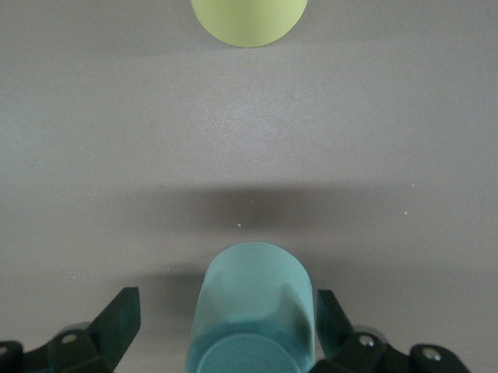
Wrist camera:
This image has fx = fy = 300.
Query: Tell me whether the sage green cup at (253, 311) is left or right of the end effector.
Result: right
